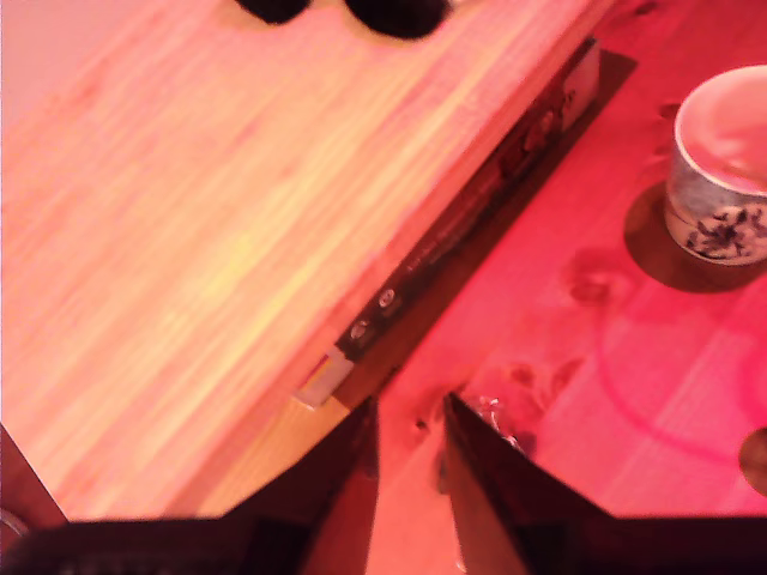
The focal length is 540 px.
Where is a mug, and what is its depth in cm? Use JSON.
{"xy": [717, 179], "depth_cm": 26.8}
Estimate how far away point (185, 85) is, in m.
0.316
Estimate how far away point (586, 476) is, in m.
0.303
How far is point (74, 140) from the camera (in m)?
0.321
